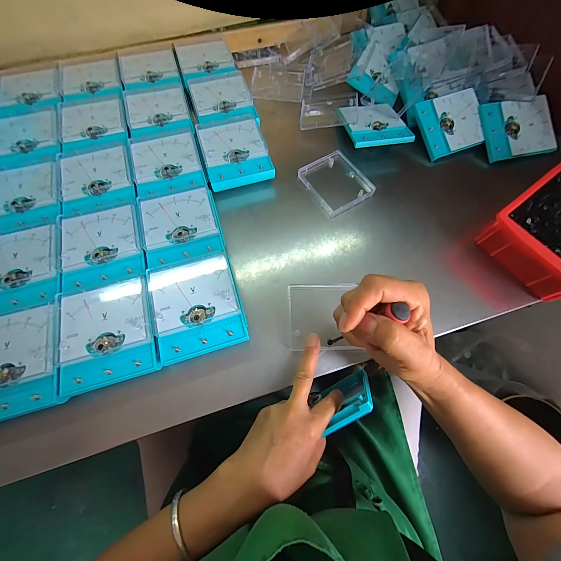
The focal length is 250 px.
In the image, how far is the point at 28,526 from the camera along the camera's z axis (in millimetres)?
830

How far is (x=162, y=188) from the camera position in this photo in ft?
1.199

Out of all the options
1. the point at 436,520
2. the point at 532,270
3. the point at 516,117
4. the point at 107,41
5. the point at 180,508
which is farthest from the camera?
the point at 436,520

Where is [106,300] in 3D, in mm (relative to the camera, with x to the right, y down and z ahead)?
(-206, 24, 300)

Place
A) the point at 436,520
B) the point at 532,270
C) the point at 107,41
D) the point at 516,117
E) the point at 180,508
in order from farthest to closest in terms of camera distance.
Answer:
the point at 436,520, the point at 107,41, the point at 516,117, the point at 532,270, the point at 180,508

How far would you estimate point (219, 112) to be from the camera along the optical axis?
16.71 inches

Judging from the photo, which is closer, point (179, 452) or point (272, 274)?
point (272, 274)

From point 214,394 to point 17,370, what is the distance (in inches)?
8.17

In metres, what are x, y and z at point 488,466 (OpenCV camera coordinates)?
(0.190, 0.169, 0.231)

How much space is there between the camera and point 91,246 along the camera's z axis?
326 mm

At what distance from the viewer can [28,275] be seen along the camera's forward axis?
0.313 meters

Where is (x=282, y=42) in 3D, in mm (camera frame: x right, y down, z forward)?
(4, -489, 522)

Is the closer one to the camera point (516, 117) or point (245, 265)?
point (245, 265)

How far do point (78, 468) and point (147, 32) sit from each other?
120.7cm

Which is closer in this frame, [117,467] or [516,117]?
[516,117]

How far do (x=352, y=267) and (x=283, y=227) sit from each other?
118mm

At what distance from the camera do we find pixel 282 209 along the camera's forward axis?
0.394m

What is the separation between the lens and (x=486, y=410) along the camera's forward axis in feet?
0.741

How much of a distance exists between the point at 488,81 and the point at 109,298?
0.687 m

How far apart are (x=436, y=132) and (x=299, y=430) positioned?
0.493m

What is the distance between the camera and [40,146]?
1.277 feet

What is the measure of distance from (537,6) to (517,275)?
0.473 meters

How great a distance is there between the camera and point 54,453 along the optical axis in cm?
29.6
